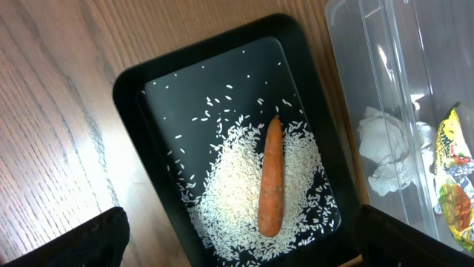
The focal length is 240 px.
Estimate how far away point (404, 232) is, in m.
0.07
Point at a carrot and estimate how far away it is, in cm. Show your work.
Pixel: (272, 185)
Edge pixels: (269, 237), (276, 116)
Span in pixels = sqrt((276 - 269)**2 + (237 - 116)**2) = 121 px
Physical span ~ 13.2 cm
Distance = focal length * physical span / span in pixels = 240 * 13.2 / 121 = 26.2 cm
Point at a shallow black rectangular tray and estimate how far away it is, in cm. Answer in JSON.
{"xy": [275, 61], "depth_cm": 26.6}
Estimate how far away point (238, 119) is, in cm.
26.7
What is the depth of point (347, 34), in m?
0.28
